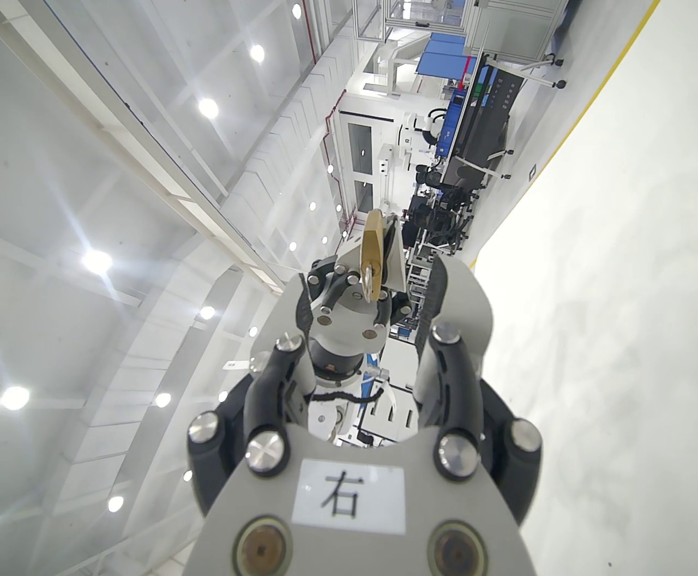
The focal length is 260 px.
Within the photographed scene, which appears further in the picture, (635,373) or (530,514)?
(530,514)

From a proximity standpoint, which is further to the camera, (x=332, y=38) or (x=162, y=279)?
(x=332, y=38)

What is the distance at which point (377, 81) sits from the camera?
18.282 ft

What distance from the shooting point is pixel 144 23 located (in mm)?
2108

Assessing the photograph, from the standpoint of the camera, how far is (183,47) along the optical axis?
253.1cm

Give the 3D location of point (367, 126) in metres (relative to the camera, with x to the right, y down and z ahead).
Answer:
(0.357, -3.394, 5.930)

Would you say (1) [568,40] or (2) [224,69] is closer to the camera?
(1) [568,40]

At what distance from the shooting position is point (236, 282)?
4297 millimetres

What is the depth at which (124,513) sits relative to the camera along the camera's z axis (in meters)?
3.06

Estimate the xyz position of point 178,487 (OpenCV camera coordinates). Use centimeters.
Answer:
(-285.6, 350.2, 395.2)

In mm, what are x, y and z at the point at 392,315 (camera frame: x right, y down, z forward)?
(33, 32, 209)

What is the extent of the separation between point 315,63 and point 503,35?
11.709ft

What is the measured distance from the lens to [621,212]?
218 millimetres

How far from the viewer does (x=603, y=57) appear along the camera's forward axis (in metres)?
1.46

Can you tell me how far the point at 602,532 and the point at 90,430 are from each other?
13.674 ft

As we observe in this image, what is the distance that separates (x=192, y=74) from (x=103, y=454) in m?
4.49

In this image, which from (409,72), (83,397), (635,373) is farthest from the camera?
(409,72)

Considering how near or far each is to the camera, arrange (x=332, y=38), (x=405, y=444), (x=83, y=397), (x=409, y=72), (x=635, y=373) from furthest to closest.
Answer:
(x=409, y=72) > (x=332, y=38) > (x=83, y=397) > (x=635, y=373) > (x=405, y=444)

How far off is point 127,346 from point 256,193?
100.75 inches

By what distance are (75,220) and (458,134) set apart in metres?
3.95

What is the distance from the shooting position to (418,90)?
5380mm

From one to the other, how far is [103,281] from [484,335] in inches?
142.57

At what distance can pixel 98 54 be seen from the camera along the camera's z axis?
1878 millimetres
